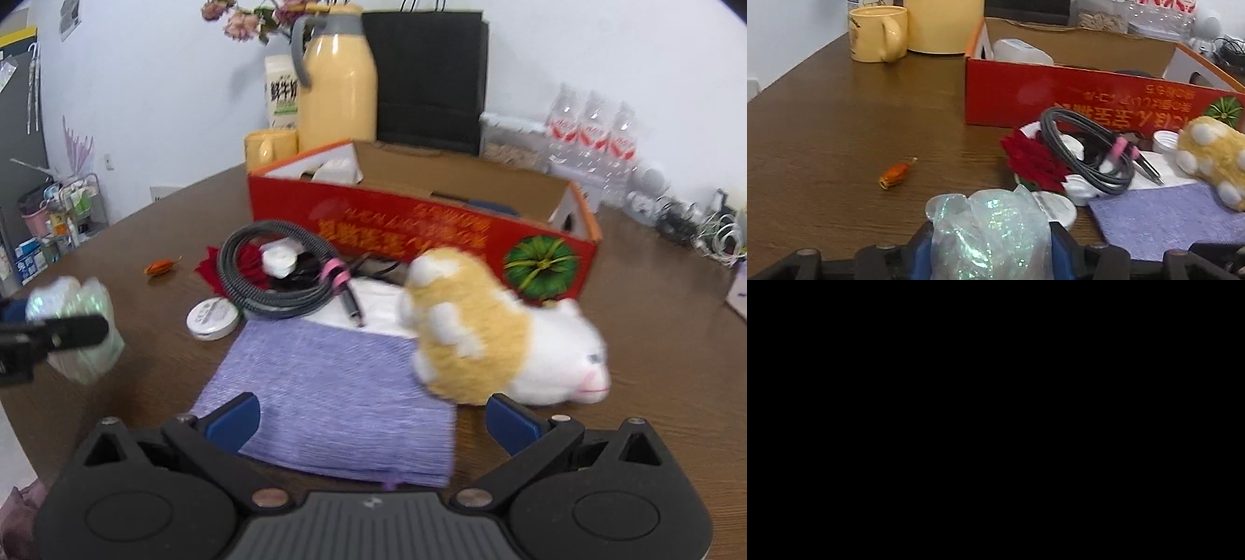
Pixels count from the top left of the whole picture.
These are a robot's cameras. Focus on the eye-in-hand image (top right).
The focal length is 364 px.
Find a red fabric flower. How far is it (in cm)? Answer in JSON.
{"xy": [1035, 161], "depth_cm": 25.7}
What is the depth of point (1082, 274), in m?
0.100
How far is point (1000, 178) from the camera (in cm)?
29.1
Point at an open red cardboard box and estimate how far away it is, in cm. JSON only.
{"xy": [1094, 101], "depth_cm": 34.4}
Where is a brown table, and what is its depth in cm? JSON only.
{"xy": [778, 166], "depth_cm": 28.1}
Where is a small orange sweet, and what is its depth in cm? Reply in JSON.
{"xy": [897, 174], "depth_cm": 27.0}
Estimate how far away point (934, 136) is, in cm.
34.4
